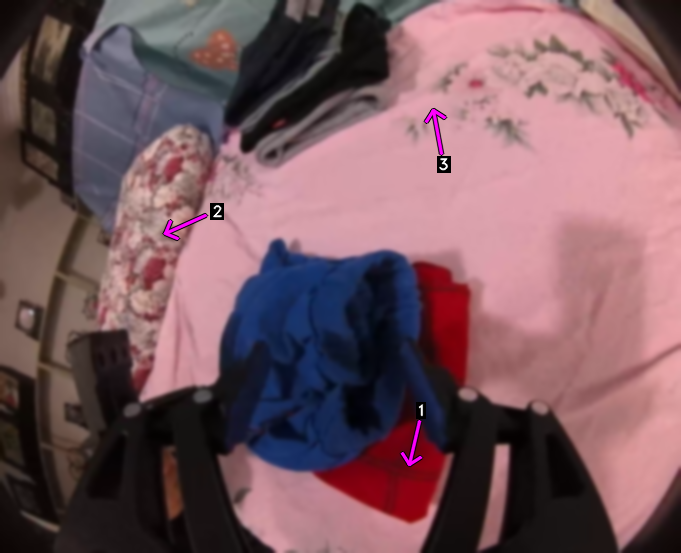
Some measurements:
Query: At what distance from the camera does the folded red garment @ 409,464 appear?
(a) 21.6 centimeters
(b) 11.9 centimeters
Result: b
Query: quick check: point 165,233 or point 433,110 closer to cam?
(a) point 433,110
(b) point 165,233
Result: a
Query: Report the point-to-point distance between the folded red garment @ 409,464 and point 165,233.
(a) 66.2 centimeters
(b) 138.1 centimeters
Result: a
